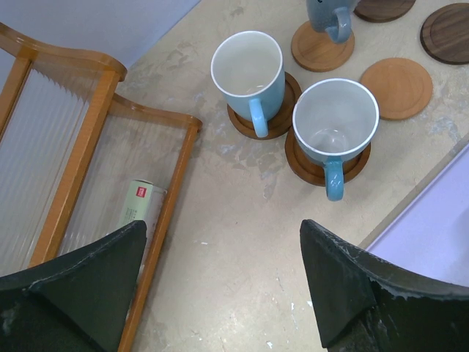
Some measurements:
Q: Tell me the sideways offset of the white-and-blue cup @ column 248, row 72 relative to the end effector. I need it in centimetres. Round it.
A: Close to 2 cm to the right.
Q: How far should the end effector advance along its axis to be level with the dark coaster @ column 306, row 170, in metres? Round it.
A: Estimated 0.18 m.
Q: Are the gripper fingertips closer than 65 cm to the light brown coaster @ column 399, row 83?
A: Yes.
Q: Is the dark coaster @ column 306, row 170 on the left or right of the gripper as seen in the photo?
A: Right for the dark coaster @ column 306, row 170.
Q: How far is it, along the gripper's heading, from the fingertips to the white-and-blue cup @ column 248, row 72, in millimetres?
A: 282 mm or so.
